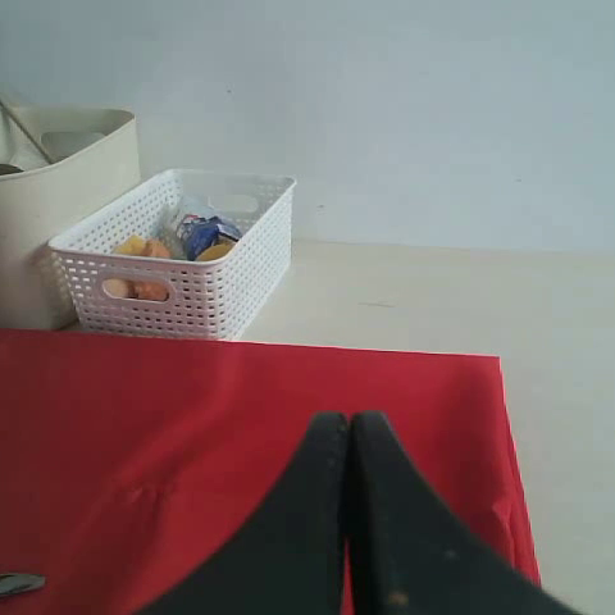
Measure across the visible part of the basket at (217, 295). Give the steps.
True size ≈ 21.8 cm
Opposite edges: (50, 245), (289, 261)
Size in the image = sqrt((289 - 50)^2 + (261 - 245)^2) = 240 px
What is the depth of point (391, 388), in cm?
44.5
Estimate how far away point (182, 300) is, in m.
0.482
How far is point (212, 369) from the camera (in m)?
0.469
